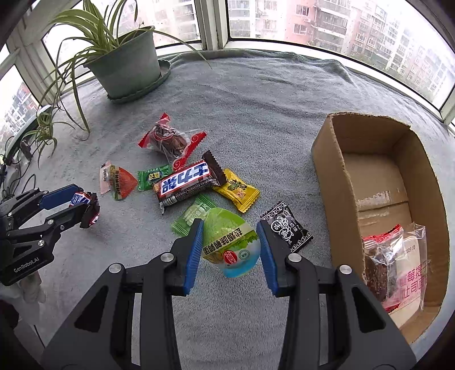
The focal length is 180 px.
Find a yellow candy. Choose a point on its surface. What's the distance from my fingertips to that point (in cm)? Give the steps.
Where the fingertips would meet: pixel (229, 228), depth ≈ 12.9 cm
Yellow candy: pixel (242, 194), depth ≈ 17.0 cm
Ahead = object depth - fingertip depth = 17.0 - 12.9 = 4.1 cm
Right of the fingertips ≈ 1.2 cm
Down from the fingertips ≈ -2.2 cm
Total distance = √(ahead² + right² + down²) = √(4.1² + 1.2² + (-2.2)²) = 4.8 cm
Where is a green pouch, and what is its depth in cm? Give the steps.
Pixel: (202, 204)
Edges: (176, 233), (209, 198)
Span in pixels = √((209 - 176)² + (233 - 198)²) = 48 px
True span ≈ 4.9 cm
Depth = focal length × true span / span in pixels = 180 × 4.9 / 48 = 18.4 cm
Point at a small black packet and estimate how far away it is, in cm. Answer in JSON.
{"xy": [281, 221], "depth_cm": 15.5}
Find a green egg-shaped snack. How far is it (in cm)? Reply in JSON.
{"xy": [231, 242], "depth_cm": 10.5}
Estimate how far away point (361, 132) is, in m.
0.16
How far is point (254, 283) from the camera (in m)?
0.14
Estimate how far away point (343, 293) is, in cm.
5.0
